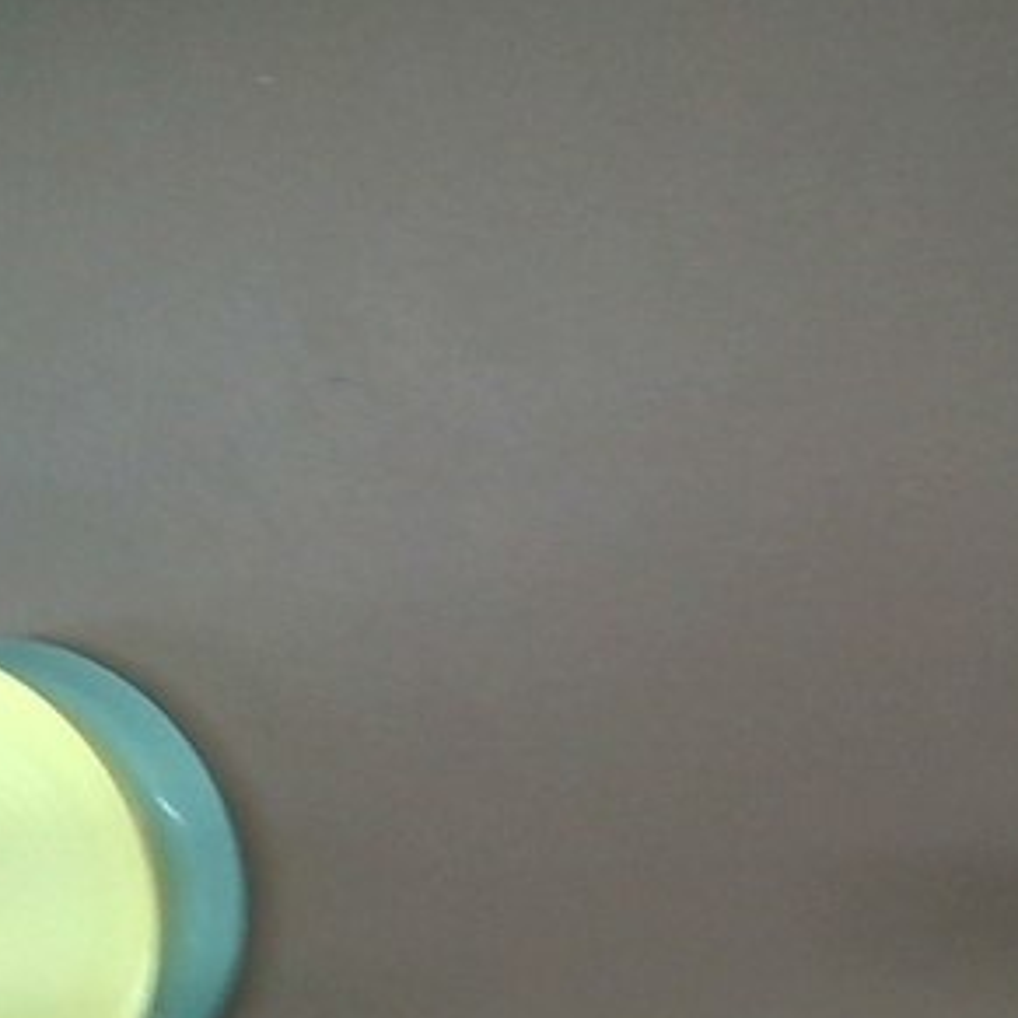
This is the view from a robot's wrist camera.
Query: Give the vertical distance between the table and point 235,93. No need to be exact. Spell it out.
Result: Zero centimetres
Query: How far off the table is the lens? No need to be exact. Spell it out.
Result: Forty-four centimetres
